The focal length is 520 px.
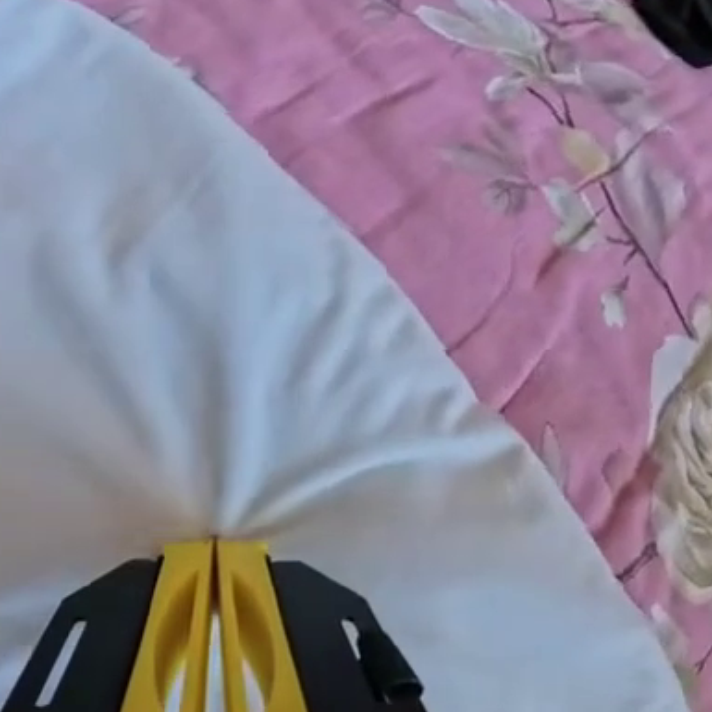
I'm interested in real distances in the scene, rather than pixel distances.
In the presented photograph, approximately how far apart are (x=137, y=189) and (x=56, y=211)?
0.029 metres

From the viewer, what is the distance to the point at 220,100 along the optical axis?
0.682 ft

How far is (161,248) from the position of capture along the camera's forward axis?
16.7 cm

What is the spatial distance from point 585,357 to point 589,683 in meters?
0.134

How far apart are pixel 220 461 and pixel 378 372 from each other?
0.196ft

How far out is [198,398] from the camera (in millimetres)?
152

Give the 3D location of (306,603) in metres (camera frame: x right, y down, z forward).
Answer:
(-0.008, 0.046, 0.090)

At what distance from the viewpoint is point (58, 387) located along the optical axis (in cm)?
13.9

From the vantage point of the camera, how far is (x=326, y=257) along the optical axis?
0.187 m

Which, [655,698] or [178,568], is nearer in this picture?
[178,568]

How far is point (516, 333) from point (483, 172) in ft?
0.255

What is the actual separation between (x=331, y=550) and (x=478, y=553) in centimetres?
5.1

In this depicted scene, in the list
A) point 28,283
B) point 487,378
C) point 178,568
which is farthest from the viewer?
point 487,378

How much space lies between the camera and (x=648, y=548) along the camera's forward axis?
20.6 centimetres

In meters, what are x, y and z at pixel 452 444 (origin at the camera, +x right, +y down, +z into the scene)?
(0.033, 0.028, 0.176)

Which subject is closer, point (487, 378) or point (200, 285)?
point (200, 285)

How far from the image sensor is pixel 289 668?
7.3 centimetres

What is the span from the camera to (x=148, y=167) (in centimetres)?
17.9

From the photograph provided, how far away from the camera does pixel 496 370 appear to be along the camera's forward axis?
0.210m

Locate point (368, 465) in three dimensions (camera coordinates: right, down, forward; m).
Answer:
(0.004, 0.034, 0.164)

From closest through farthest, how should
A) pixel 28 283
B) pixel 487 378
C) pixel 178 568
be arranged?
pixel 178 568 → pixel 28 283 → pixel 487 378

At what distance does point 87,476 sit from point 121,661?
0.260ft
